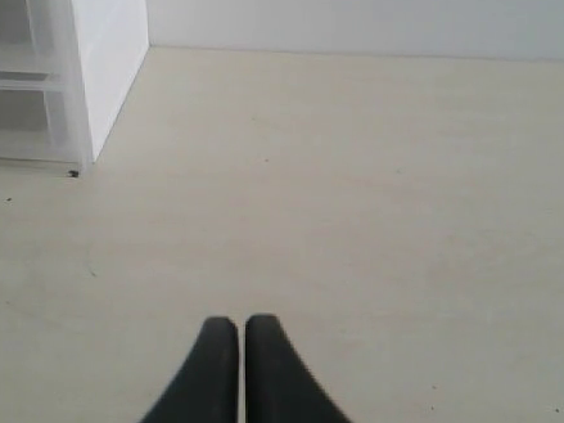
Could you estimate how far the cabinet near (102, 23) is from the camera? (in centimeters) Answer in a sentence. Seen from the camera, the cabinet near (102, 23) lies at a depth of 47.7 centimeters.
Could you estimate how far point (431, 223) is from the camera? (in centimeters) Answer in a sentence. Seen from the camera, point (431, 223) lies at a depth of 44.2 centimeters.
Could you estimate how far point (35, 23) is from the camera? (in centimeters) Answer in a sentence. Seen from the camera, point (35, 23) lies at a depth of 41.0 centimeters.
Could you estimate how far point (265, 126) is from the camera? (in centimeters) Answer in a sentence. Seen from the camera, point (265, 126) lies at a depth of 54.0 centimeters.
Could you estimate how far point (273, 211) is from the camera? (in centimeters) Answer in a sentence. Seen from the camera, point (273, 211) lies at a depth of 44.4 centimeters.
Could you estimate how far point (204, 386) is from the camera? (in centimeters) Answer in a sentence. Seen from the camera, point (204, 386) lies at a depth of 8.9 centimeters.
